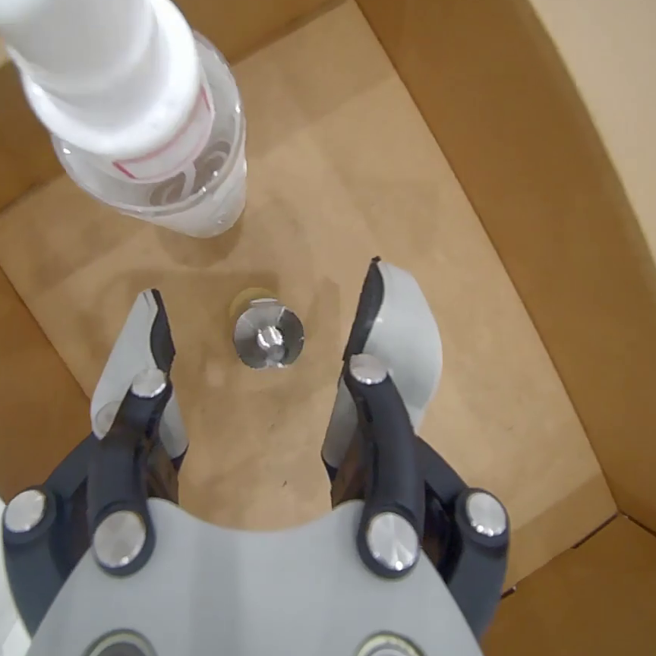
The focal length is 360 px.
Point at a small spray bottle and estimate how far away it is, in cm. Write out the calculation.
Pixel: (137, 102)
Edges: (27, 99), (177, 9)
Span in the image = √((177 - 27)² + (99 - 9)²) = 175 px
True span ≈ 2.6 cm
Depth = focal length · true span / span in the image = 360 · 2.6 / 175 = 5.3 cm
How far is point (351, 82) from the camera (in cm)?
16.1
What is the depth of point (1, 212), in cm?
16.1
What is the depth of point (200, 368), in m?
0.169
